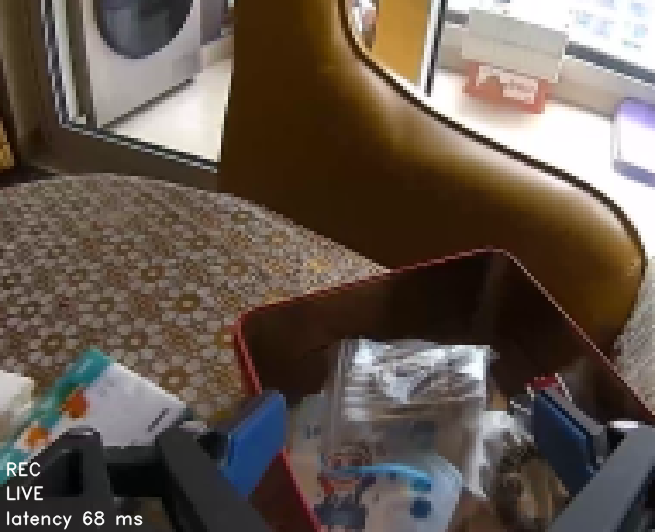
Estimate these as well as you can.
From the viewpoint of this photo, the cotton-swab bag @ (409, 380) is 24.7 centimeters away.
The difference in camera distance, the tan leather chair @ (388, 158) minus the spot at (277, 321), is 33.6 centimeters.
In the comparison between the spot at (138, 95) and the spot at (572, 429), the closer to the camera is the spot at (572, 429).
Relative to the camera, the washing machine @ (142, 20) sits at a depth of 158.6 centimeters.
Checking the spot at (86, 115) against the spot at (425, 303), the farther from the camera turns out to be the spot at (86, 115).
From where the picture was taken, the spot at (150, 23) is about 162.8 centimeters away.
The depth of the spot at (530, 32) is 176.9 centimeters.
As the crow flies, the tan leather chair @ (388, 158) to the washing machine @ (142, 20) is 141.0 centimeters.
